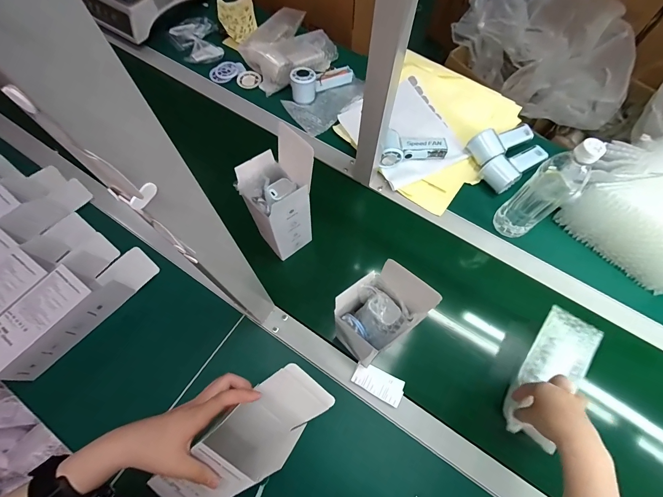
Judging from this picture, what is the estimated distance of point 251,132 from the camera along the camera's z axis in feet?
1.831

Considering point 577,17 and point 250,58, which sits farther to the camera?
point 577,17

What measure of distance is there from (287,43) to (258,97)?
0.480 ft

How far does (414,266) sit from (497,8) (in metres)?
1.027

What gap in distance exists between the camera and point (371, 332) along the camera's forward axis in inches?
16.10

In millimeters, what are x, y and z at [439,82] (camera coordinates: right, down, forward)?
(243, -375, 712)

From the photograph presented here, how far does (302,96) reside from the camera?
71.7 cm

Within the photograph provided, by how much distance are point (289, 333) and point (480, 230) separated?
41.1 centimetres

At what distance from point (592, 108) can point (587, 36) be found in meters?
0.254

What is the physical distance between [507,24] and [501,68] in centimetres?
28.5

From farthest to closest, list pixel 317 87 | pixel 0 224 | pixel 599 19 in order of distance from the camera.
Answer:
pixel 599 19 > pixel 317 87 > pixel 0 224

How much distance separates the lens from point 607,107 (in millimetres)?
1106

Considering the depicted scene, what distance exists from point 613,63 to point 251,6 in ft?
3.846

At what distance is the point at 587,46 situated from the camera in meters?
1.133

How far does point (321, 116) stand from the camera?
2.332 ft

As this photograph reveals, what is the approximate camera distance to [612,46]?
1.048 meters

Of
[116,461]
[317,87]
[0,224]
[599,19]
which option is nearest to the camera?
[116,461]

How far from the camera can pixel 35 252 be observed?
0.527 m

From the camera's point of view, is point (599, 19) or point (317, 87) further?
point (599, 19)

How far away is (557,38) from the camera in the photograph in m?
1.163

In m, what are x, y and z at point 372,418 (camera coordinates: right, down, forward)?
(0.066, 0.273, 0.505)

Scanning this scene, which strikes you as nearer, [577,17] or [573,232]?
[573,232]

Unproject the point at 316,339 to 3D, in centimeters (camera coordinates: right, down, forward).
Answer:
(-2.5, 15.5, 53.6)
